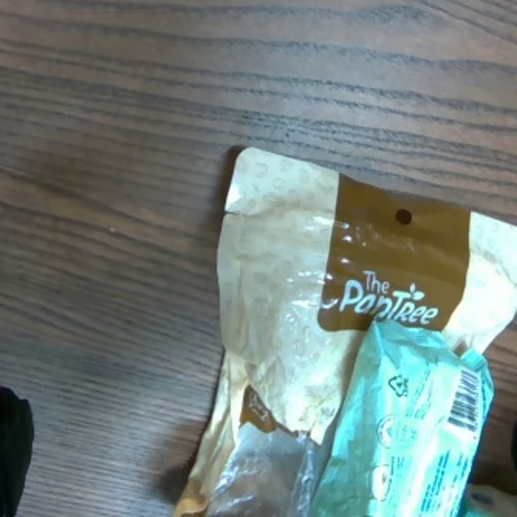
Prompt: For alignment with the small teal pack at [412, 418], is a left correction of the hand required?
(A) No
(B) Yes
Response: A

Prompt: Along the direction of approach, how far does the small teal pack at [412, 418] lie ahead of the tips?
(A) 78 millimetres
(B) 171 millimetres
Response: A

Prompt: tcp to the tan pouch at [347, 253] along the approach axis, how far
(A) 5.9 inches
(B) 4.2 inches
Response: B

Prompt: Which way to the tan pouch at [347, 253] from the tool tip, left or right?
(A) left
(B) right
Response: B

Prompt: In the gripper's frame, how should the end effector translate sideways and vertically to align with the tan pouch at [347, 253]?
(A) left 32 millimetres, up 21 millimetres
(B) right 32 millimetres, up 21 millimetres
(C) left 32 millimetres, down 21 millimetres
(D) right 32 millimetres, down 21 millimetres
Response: D

